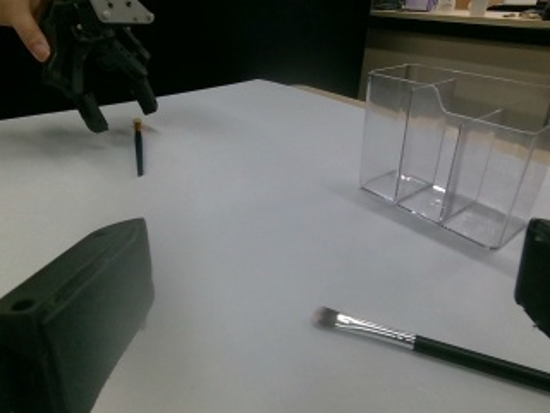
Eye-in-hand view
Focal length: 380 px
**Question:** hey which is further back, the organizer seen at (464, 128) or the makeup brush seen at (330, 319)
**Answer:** the organizer

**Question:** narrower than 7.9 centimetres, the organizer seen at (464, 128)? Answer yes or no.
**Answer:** no

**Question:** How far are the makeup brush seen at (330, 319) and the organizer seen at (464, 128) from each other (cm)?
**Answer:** 14.6 centimetres

